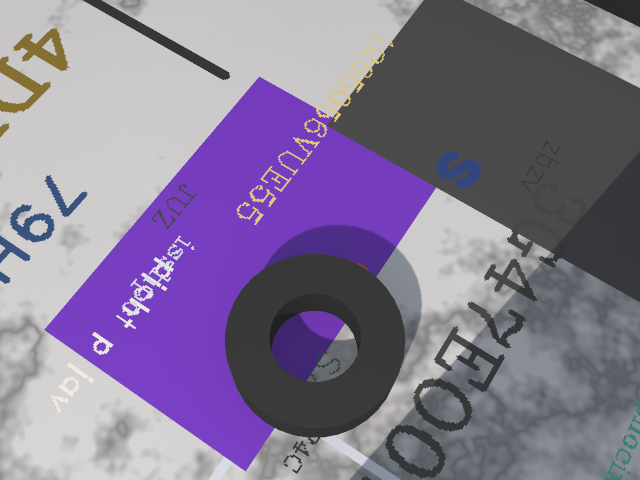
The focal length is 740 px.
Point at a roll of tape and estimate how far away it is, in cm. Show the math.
Position in the image: (323, 294)
Edge pixels: (315, 254), (315, 437)
Apparent size = 437 − 254 = 183 px
Physical size ≈ 6.5 cm
Distance = focal length × physical size ÷ apparent size = 740 × 6.5 ÷ 183 = 26.3 cm
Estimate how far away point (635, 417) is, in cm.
26.6
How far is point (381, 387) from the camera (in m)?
0.25
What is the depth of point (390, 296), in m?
0.26
